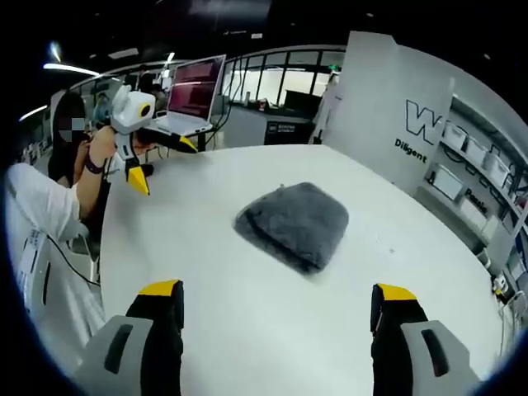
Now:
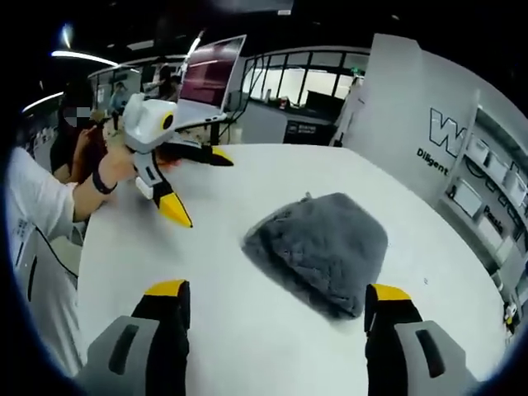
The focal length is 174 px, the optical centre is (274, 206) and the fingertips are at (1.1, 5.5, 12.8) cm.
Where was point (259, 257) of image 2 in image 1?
[245, 231]
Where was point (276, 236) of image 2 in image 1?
[257, 214]
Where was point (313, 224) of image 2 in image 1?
[283, 204]
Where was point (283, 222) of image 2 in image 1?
[261, 204]
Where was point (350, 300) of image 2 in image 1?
[313, 255]
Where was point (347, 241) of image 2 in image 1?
[311, 214]
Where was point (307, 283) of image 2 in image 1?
[281, 245]
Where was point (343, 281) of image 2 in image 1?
[307, 242]
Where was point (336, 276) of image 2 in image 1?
[302, 238]
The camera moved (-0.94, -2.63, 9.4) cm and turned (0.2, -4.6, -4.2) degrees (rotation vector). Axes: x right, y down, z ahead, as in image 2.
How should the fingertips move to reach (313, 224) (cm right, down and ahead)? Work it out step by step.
In image 1: (283, 204)
Lens distortion: too large to triangulate
Depth by eye: about 23.2 cm
Right of the camera = (x - centre x) * depth / focal length = (313 - 274) * 23.2 / 174 = 5.2 cm
Down from the camera = (y - centre y) * depth / focal length = (224 - 206) * 23.2 / 174 = 2.4 cm
Offset = (right, down, depth) - fingertips = (5.2, 2.4, 23.2) - (1.1, 5.5, 12.8) = (4.1, -3.1, 10.4) cm
Would the fingertips close on that exact spot? no
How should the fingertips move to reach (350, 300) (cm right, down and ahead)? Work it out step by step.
In image 1: (313, 255)
Lens distortion: too large to triangulate
Depth by eye: about 17.0 cm
Right of the camera: about 8.9 cm
Down from the camera: about 11.2 cm
Offset = (right, down, depth) - fingertips = (8.9, 11.2, 17.0) - (1.1, 5.5, 12.8) = (7.8, 5.7, 4.2) cm
Would the fingertips close on that exact spot? no
